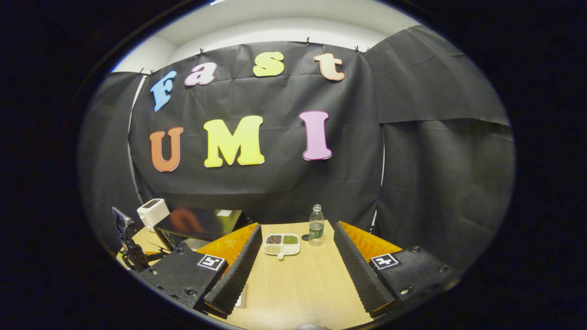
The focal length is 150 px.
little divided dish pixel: (281,244)
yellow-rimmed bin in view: nope
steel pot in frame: nope
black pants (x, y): no black pants in this image
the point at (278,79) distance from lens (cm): 69.6
